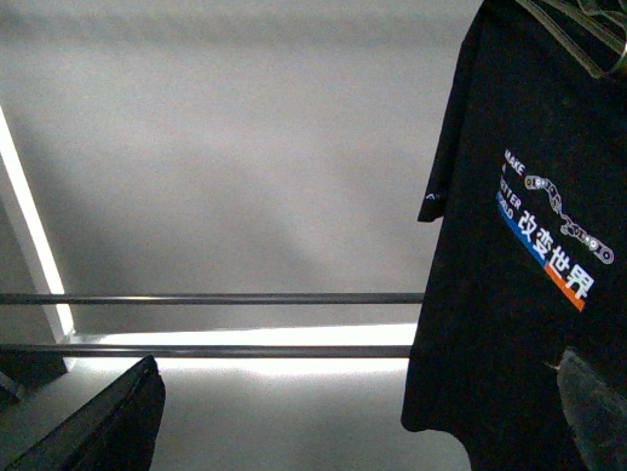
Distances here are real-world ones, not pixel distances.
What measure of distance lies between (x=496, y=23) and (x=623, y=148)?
249mm

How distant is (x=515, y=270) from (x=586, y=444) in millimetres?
584

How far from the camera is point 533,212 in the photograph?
580mm

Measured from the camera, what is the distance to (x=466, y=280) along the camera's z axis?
2.458 ft

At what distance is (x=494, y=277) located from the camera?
2.253 feet

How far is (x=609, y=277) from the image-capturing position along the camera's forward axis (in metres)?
0.448

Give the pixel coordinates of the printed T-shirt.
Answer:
(490,360)

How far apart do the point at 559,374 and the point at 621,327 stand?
392 millimetres

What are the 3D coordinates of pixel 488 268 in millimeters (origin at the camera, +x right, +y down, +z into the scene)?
(253, 48, 699)

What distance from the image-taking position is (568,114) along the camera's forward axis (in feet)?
1.648

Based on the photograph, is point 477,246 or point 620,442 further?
point 477,246

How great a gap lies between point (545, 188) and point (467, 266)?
21.5cm

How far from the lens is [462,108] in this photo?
0.666m

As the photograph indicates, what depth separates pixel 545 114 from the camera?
1.769 ft

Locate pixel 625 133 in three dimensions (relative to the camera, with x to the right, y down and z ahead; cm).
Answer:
(26.9, -8.8, 41.9)

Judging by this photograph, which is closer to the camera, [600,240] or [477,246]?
[600,240]

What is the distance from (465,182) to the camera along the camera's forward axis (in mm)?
694

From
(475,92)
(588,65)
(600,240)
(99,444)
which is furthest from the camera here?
(475,92)
